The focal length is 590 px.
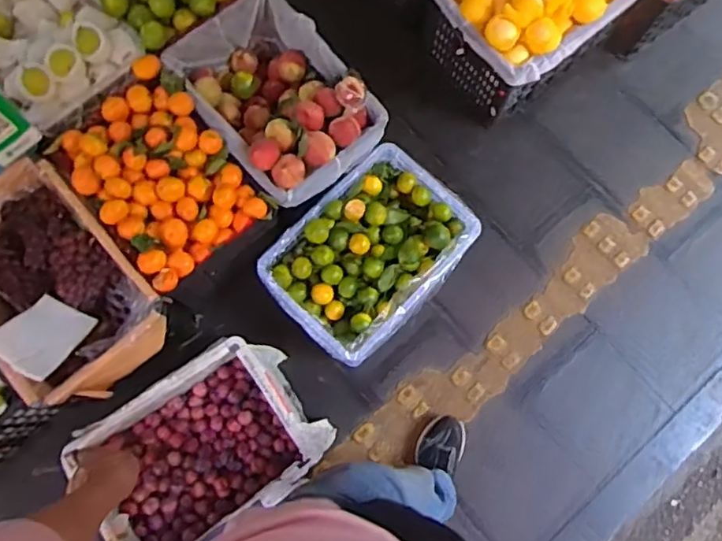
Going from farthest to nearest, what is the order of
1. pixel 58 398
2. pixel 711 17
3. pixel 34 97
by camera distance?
pixel 711 17 > pixel 34 97 > pixel 58 398

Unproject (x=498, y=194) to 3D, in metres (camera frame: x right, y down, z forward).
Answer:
(0.375, -0.208, 1.591)

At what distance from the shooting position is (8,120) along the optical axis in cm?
126.2

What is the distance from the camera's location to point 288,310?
1.37m

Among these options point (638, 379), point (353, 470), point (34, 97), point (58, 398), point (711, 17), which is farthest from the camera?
point (711, 17)

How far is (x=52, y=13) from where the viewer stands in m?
1.44

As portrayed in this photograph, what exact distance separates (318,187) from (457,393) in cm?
63.5

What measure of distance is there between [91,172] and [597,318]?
4.371ft

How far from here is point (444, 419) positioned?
4.813 feet

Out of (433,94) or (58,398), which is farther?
(433,94)

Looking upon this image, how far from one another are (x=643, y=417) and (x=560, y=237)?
0.54m

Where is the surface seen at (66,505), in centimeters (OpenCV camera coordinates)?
(-31.5, 25.3, 63.8)

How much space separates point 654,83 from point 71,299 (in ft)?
5.55

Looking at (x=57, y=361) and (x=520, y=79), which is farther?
(x=520, y=79)

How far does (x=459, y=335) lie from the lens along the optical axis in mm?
1543

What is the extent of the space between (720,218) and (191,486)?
63.14 inches

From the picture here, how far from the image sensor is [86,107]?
138.1 cm

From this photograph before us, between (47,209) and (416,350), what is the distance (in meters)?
0.95

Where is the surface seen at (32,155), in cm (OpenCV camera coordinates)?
(-73.5, -25.8, 133.7)

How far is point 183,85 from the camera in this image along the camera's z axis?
1376mm

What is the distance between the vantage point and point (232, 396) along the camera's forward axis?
1409 mm

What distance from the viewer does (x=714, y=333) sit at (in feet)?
5.33
